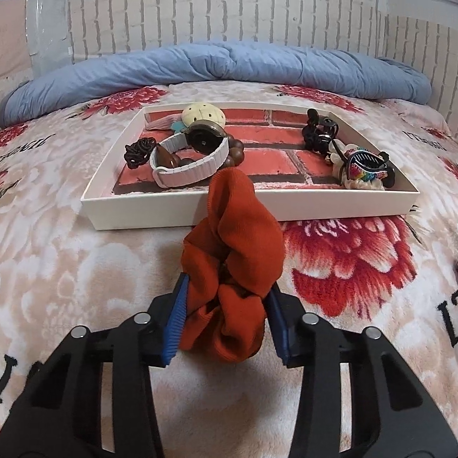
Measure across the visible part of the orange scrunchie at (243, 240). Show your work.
True size: about 5.2 cm
Edge pixels: (182, 251), (280, 276)
Apparent size = sqrt((280 - 182)^2 + (276 - 251)^2) = 101 px
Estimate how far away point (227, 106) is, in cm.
31.4
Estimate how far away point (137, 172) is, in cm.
21.9
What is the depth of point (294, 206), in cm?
16.2
